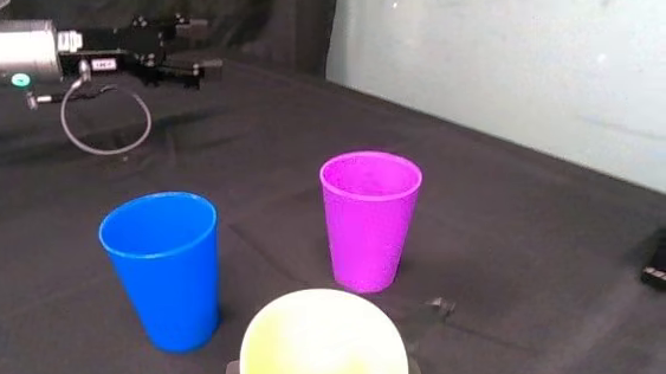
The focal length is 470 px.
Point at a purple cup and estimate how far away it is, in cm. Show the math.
Pixel: (369, 220)
Endpoints: (324, 209), (407, 232)
Apparent size = √((407 − 324)² + (232 − 209)²) = 86 px
Real size ≈ 5.5 cm
Depth = focal length × real size / apparent size = 470 × 5.5 / 86 = 30.1 cm
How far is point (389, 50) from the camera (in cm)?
96.7
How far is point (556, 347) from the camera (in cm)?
27.9
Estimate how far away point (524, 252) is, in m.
0.357
